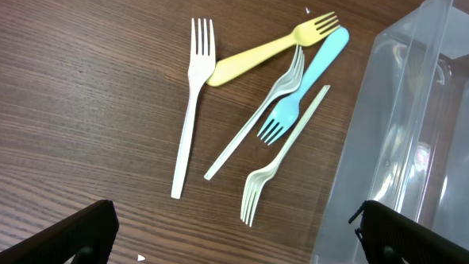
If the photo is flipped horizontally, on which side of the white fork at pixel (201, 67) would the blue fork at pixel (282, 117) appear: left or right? left
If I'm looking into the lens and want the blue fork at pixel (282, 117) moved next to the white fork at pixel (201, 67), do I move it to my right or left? right
